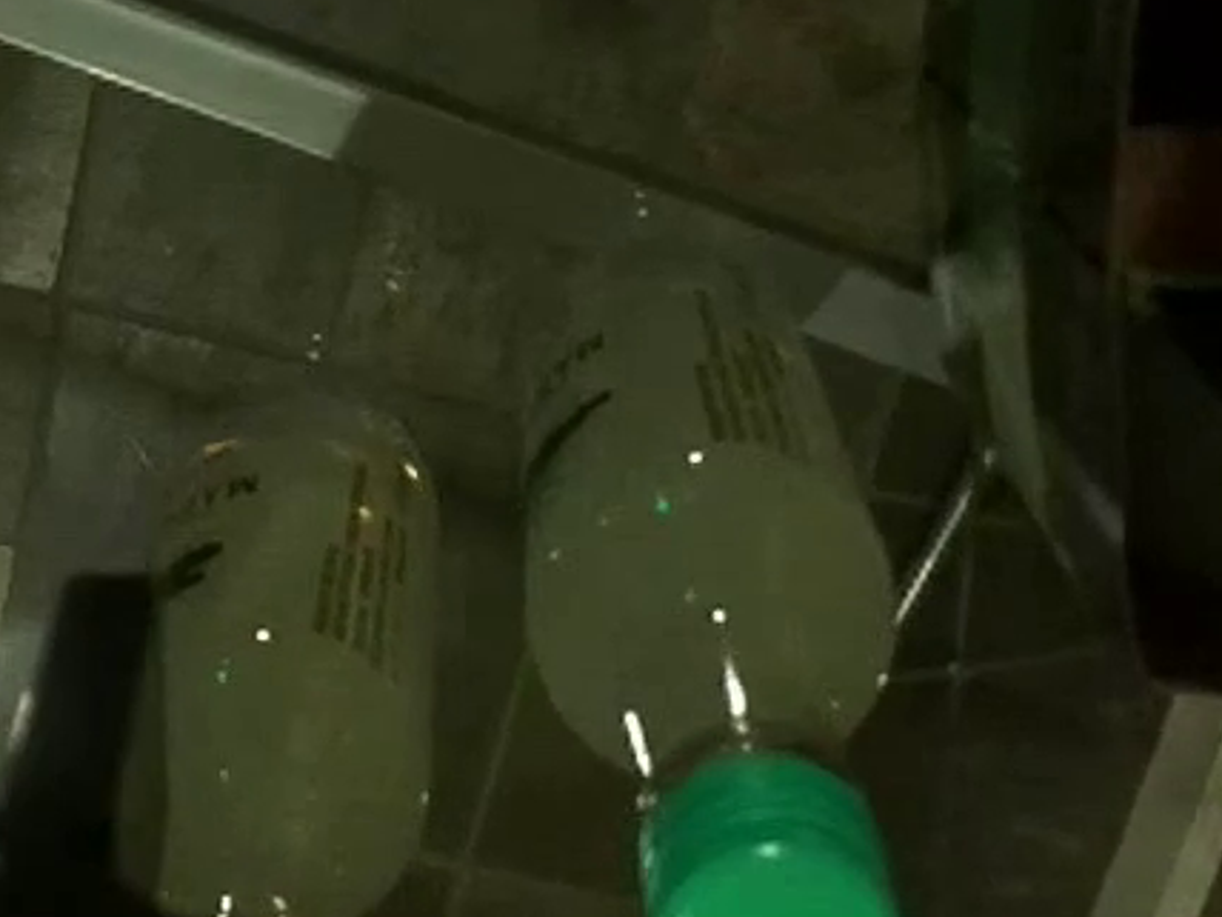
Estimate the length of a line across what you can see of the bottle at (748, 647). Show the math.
Real span ≈ 4.6 cm
Endpoints: (529, 650), (892, 646)
Span in pixels = √((892 − 529)² + (650 − 646)²) = 363 px
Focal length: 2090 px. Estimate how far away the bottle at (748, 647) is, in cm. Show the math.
Distance = focal length × real span / span in pixels = 2090 × 4.6 / 363 = 26.5 cm
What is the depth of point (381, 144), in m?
0.37
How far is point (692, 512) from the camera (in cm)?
26.6
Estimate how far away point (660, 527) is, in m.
0.27
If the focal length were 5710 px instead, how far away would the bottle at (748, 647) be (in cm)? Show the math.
Distance = focal length × real span / span in pixels = 5710 × 4.6 / 363 = 72.4 cm
